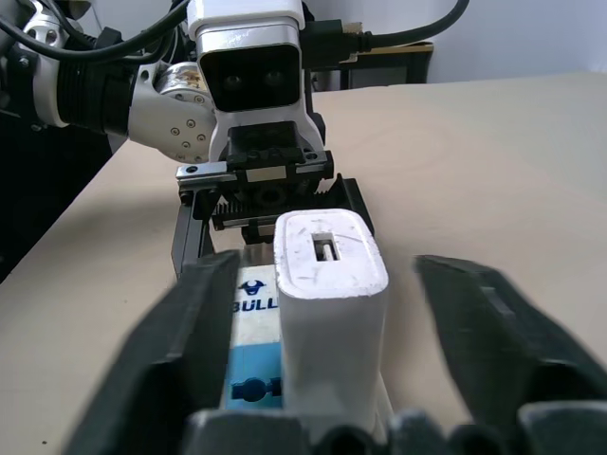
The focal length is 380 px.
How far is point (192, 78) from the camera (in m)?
0.244
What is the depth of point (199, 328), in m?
0.072
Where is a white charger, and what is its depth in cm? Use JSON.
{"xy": [332, 275], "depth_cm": 8.4}
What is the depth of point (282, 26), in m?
0.143
